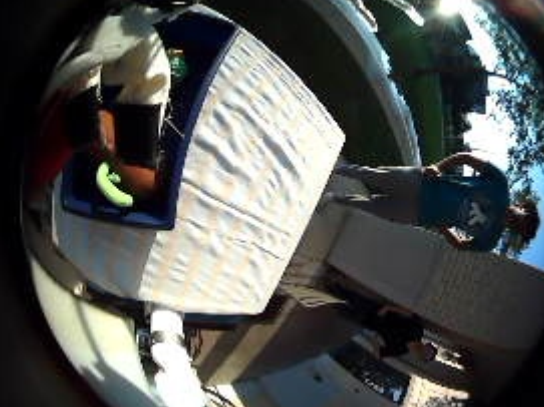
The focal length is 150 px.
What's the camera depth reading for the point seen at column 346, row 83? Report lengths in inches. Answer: 56.5
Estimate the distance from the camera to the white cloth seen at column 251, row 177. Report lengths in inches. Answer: 14.4
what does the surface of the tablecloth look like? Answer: it's pale and wrinkled, with faint lines running across it.
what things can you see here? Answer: there's a blue bin, a curved light green object, a pale cloth on a table, and a person standing nearby.
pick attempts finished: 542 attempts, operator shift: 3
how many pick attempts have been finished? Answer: 542 attempts have been finished.
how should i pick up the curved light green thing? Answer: gently, around its middle
